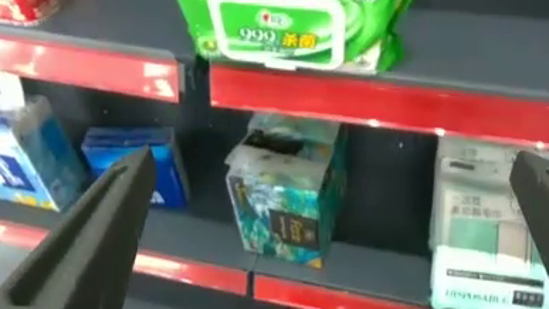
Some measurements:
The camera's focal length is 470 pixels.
(1) So how far is point x=33, y=139 from point x=102, y=146?
a: 0.148 meters
b: 0.298 meters
Solution: a
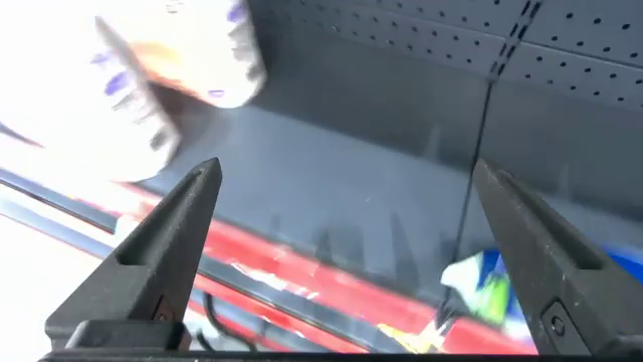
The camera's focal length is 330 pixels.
(2) So how far is point x=631, y=114 from point x=285, y=63?
a: 1.400 meters
b: 0.745 meters
c: 2.632 meters
d: 0.396 meters
Solution: d
